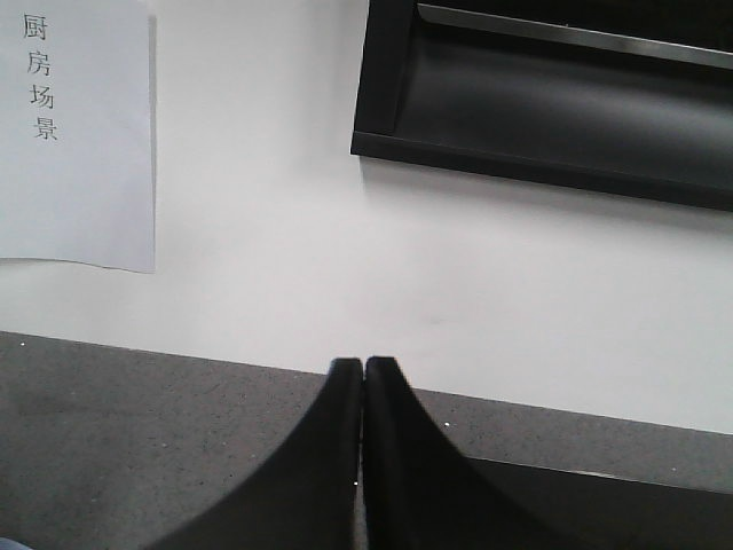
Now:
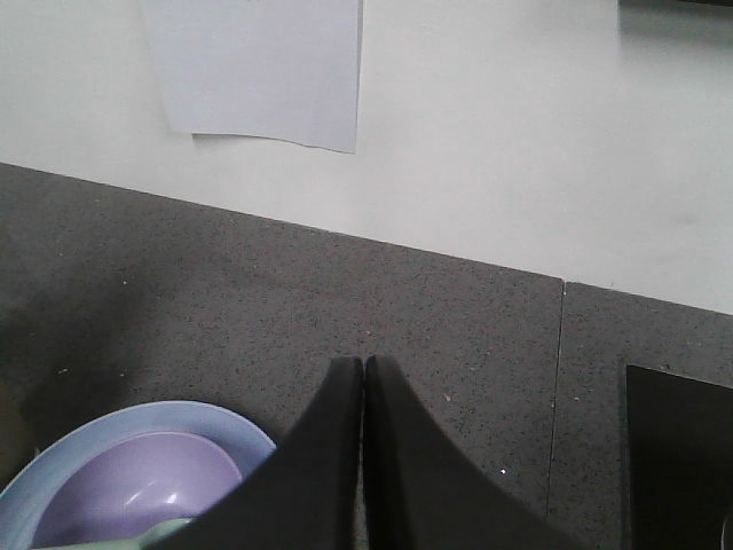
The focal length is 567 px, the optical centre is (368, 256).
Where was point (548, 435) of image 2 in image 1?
hidden
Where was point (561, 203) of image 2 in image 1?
[339, 311]
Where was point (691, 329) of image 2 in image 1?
[449, 412]
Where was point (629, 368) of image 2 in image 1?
hidden
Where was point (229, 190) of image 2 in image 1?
[21, 313]
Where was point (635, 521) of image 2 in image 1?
out of view
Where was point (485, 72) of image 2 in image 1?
[264, 205]
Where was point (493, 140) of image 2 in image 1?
[277, 260]
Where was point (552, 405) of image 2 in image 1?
hidden
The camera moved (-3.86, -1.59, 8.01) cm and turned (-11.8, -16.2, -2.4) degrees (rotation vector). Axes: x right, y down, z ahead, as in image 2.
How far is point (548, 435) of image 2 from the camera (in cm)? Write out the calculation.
Match in image 1: hidden, so can't triangulate
Depth by eye ≈ 47.6 cm
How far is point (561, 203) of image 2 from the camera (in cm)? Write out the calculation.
Match in image 1: (339, 311)
Lens distortion: small
Without the rotation = (339, 311) rotated by (11.8, 16.2, 2.4) degrees = (503, 195)
Shift in x = 503 − 561 = -58 px
Pixels from centre = 503 − 368 = 135 px
Depth = (focal length × move right − pixels from centre × move ahead) / shift = (567 × (-3.86) − 135 × 8.01) / (-58) = (-2188.62 − 1081.35) / (-58) = -3269.97 / (-58) = 56.4 cm
